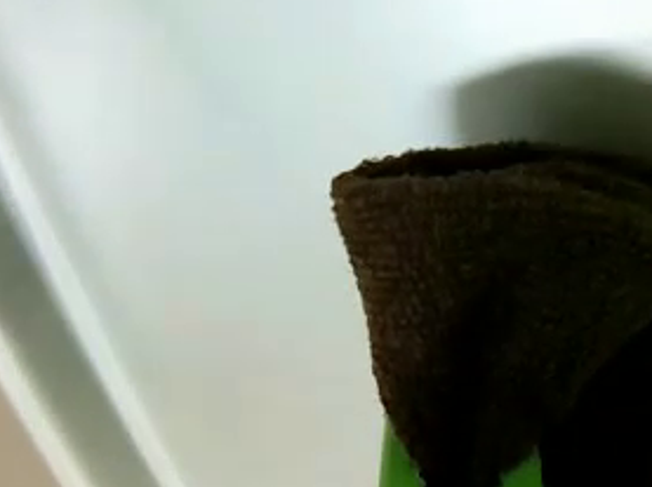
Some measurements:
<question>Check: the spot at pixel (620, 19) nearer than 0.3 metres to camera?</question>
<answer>yes</answer>
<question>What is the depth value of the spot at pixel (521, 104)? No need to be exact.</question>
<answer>0.16 metres</answer>
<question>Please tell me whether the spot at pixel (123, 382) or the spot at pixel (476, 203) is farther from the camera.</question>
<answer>the spot at pixel (123, 382)</answer>
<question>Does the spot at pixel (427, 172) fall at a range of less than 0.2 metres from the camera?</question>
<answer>yes</answer>
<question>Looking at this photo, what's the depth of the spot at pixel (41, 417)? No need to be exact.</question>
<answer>0.26 metres</answer>
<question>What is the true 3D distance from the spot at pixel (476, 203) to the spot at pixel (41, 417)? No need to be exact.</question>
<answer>0.19 metres</answer>
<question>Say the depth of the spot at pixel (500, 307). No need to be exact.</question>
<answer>0.12 metres</answer>
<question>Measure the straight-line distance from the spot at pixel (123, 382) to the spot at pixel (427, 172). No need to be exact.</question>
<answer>0.17 metres</answer>
